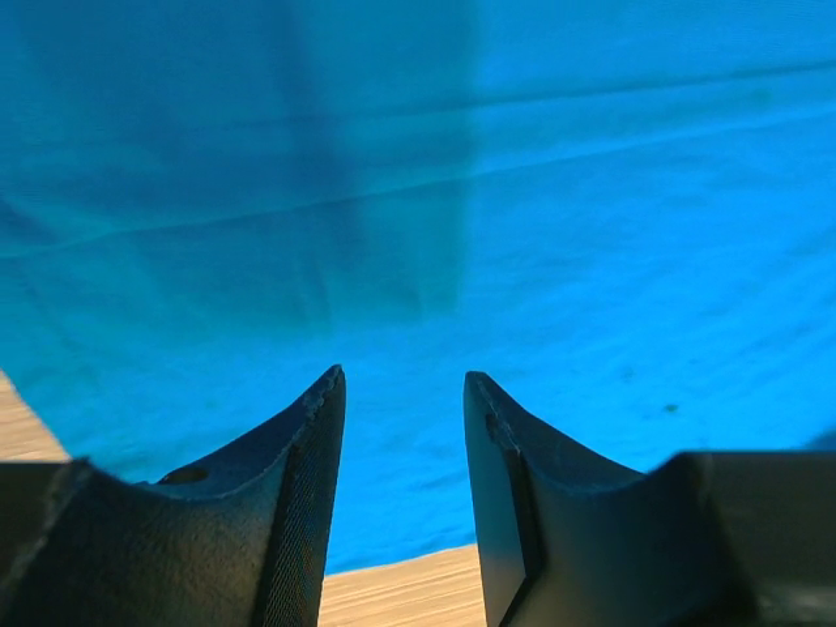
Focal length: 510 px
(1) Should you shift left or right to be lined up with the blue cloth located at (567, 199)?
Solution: Right
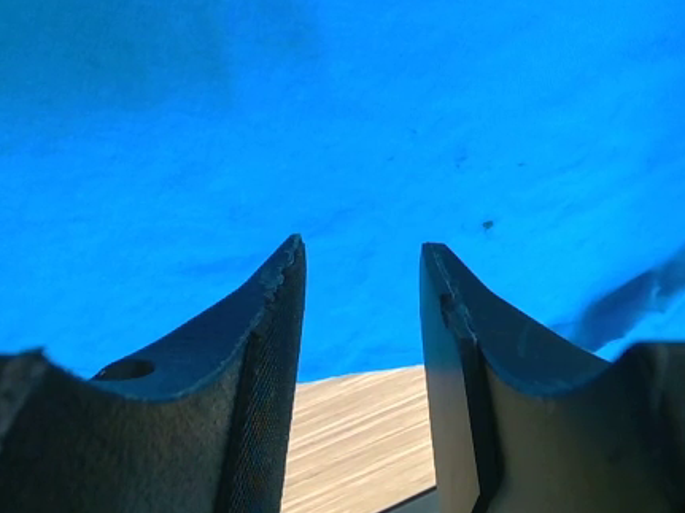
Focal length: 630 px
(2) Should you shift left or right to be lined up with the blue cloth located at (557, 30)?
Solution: Right
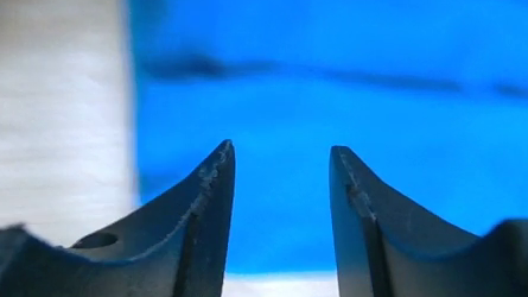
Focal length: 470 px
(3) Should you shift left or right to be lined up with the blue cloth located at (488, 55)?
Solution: Right
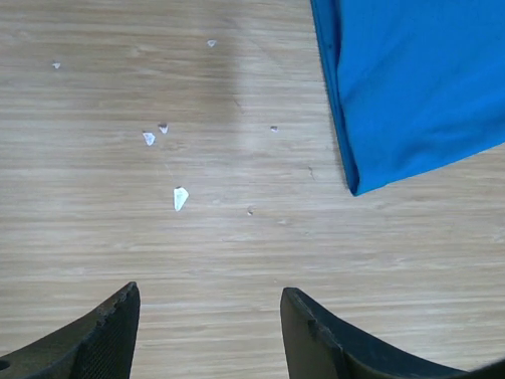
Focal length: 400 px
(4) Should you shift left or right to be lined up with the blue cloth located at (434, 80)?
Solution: Right
